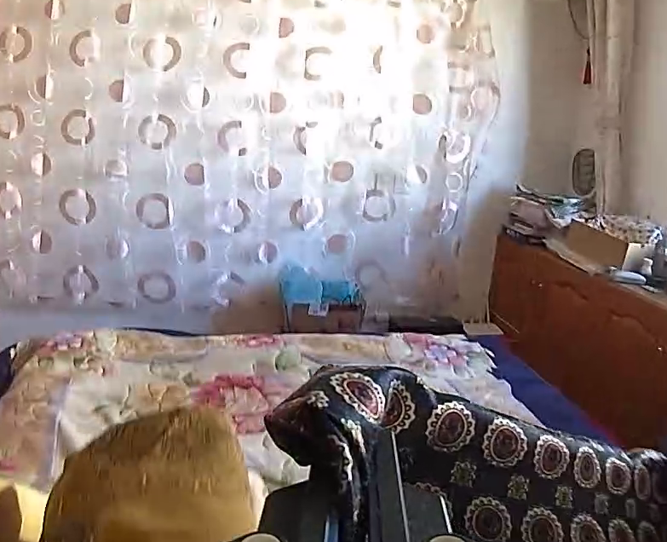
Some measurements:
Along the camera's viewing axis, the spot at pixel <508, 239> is 237.0 cm out.
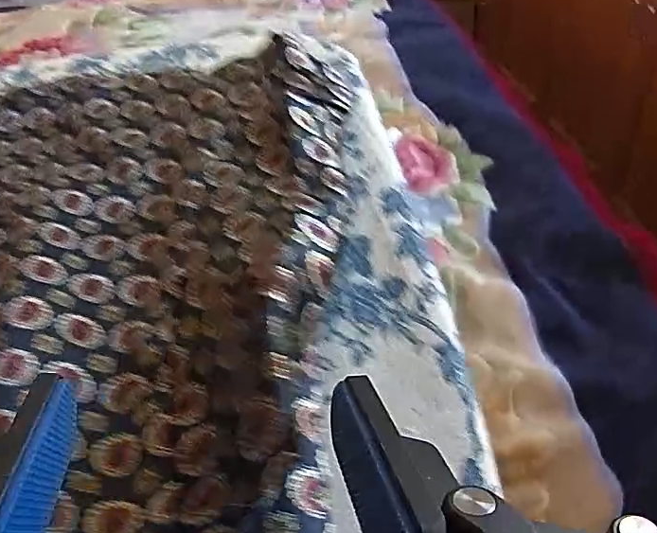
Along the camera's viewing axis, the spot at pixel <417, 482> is 8.4 cm out.
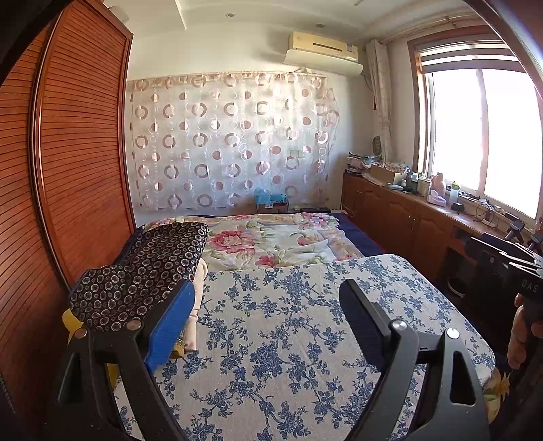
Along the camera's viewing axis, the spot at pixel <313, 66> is 169.7 cm out.
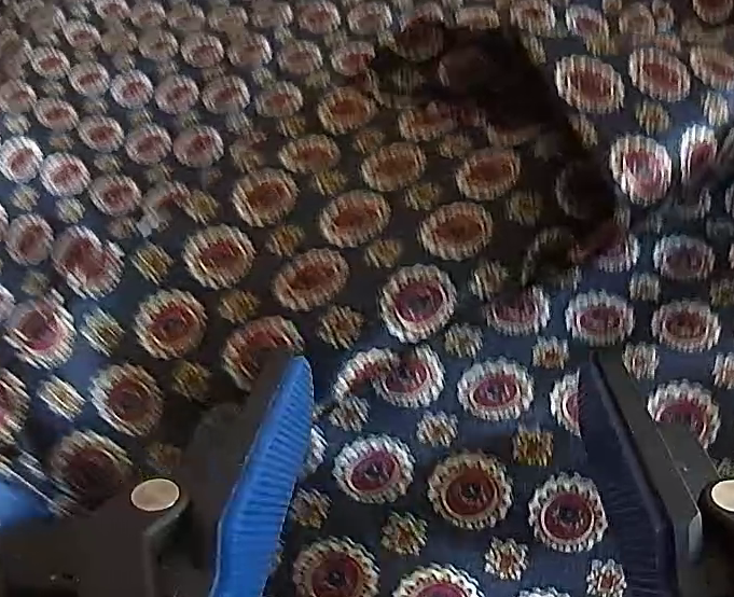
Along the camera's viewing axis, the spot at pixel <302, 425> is 10.3 cm out.
